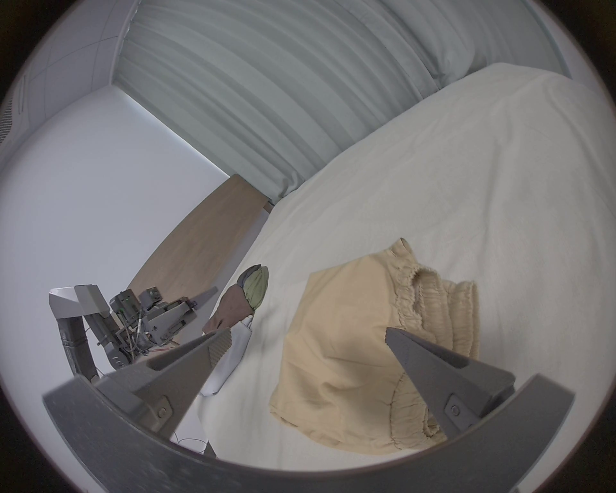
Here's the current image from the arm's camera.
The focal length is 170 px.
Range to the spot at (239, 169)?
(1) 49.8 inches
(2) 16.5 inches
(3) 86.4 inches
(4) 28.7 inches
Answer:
1
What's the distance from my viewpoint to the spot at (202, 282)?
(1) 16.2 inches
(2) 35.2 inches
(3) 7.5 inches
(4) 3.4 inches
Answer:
2
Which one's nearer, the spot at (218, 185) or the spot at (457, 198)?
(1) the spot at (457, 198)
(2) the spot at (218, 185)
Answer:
1
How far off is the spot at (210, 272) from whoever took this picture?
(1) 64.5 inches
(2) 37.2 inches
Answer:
2
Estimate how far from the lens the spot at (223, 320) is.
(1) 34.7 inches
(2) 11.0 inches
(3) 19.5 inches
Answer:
3
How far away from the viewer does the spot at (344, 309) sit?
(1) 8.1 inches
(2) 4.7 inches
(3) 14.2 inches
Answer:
1
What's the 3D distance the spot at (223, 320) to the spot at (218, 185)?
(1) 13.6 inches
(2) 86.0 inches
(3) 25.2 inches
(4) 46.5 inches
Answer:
4
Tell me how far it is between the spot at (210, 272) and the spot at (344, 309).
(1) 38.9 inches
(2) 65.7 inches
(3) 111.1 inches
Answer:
1
